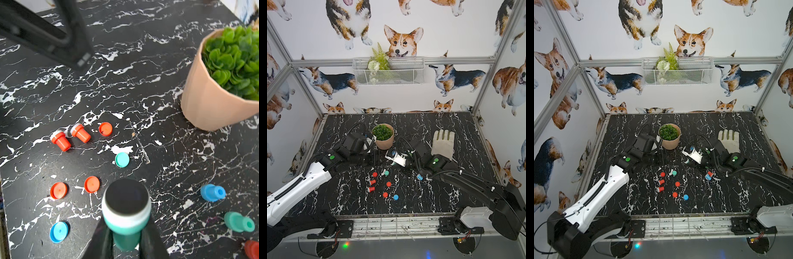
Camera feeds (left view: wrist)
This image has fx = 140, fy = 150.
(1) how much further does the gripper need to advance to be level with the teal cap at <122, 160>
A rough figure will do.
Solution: 16 centimetres.
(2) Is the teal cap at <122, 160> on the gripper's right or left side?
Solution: Left.
